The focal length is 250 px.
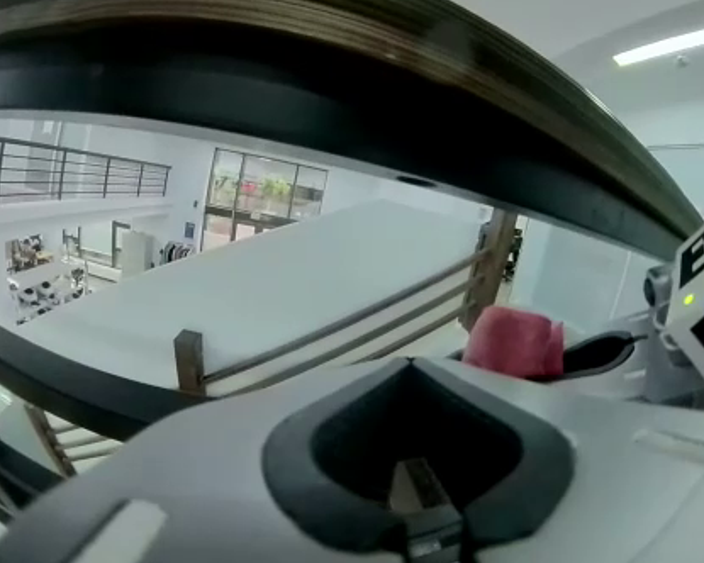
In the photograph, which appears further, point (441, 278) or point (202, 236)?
point (202, 236)

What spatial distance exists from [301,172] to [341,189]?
1.183 metres

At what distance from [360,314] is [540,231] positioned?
2.668m

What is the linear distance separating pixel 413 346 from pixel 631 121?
129.88 inches

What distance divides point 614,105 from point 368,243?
10.827ft

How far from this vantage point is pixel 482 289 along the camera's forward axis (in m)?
1.617

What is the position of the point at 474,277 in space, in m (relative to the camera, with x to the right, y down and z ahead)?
(0.837, -0.011, 1.644)

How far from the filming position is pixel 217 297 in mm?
1500

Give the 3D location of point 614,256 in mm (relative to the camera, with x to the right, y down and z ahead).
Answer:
(2722, -144, 1823)

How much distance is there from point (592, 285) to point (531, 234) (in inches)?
38.52

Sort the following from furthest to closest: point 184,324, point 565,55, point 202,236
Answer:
point 202,236, point 184,324, point 565,55

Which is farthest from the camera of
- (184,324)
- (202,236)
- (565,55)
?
(202,236)

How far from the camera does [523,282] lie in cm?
281.6

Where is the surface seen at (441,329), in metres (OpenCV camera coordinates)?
(0.611, 0.351, 1.717)

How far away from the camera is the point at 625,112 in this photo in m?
1.408

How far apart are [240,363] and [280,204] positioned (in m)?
5.697

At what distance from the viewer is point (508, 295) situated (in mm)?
3005

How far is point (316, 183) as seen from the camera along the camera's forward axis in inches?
257.74

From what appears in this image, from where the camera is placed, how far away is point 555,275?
255.3 cm

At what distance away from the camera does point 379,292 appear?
1.601 meters

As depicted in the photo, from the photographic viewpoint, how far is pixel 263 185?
6.399 m

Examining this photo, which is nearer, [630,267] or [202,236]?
[630,267]

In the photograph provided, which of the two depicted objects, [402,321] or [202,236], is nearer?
[402,321]
